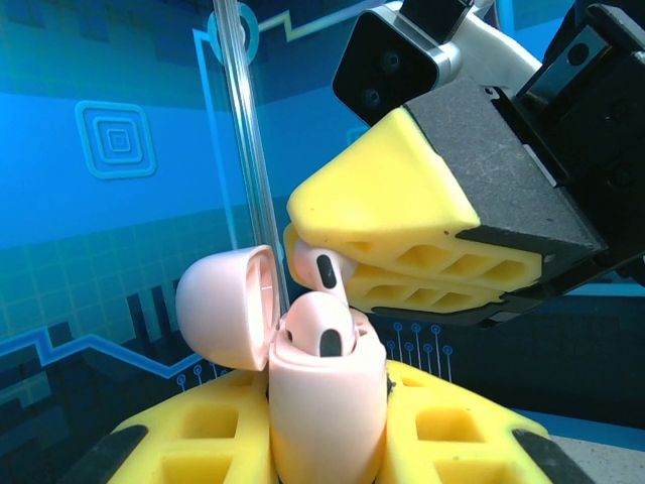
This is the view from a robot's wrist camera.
The z-distance from the camera to the surface at (241, 259) is 74 millimetres.
Ranking the surface at (325, 458) and the surface at (23, 339) by depth, the farther comes out as the surface at (23, 339).
The distance between the camera and the surface at (476, 452) comes out to 60 millimetres.
The surface at (476, 452) and the surface at (241, 259) are 51 millimetres apart.
The surface at (283, 399) appears at a camera distance of 63 millimetres.
The camera depth at the surface at (565, 438) is 574 millimetres.
